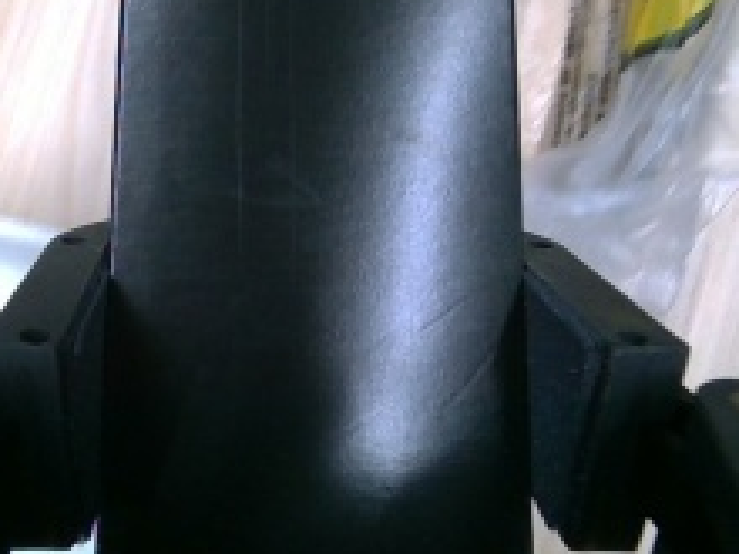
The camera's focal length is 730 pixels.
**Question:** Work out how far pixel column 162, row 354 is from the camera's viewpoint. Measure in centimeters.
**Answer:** Approx. 8.7 cm

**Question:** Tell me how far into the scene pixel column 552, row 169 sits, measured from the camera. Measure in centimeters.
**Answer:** Approx. 30.3 cm

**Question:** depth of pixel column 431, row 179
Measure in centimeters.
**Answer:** Approx. 9.5 cm

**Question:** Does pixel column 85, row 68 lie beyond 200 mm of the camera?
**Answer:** Yes

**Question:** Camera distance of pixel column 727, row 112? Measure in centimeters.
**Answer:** Approx. 30.5 cm

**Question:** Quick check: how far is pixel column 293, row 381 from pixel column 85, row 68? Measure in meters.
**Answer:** Approx. 0.269 m

